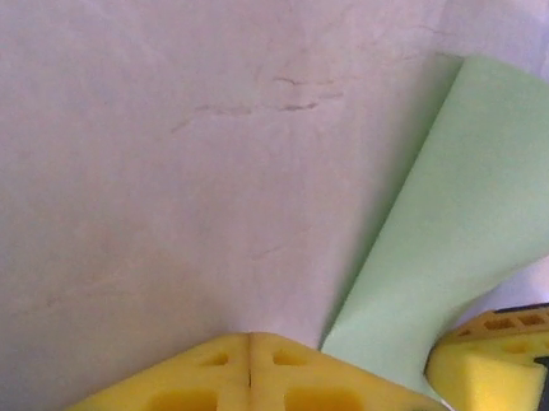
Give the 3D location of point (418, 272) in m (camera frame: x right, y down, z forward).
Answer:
(0.036, 0.017, 0.130)

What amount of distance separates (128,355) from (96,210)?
0.026 metres

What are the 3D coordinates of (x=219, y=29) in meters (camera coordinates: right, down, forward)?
(-0.008, -0.025, 0.068)

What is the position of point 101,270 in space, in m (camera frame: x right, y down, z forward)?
(-0.023, 0.009, 0.067)

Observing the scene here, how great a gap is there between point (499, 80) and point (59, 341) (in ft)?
0.355

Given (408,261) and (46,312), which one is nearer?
(46,312)

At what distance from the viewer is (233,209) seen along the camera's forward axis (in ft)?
0.272

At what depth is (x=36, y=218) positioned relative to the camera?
5.7cm

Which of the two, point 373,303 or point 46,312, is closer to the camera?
point 46,312

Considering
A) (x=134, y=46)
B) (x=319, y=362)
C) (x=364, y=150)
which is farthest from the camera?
(x=364, y=150)

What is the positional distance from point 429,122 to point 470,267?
0.129ft

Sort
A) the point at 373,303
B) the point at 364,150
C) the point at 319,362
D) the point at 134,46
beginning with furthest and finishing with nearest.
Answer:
the point at 373,303
the point at 364,150
the point at 319,362
the point at 134,46

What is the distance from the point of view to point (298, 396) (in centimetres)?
7.3

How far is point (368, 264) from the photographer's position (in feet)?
0.415

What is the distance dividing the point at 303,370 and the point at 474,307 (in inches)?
6.41

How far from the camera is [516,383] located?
168 mm

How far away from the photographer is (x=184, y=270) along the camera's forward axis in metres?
0.079

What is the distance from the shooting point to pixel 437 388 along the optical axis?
0.624 ft

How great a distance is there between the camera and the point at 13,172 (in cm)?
5.3

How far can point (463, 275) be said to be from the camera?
0.136 m

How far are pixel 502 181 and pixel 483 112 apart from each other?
0.017 m

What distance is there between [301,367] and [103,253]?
0.035m

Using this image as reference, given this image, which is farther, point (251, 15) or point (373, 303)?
point (373, 303)
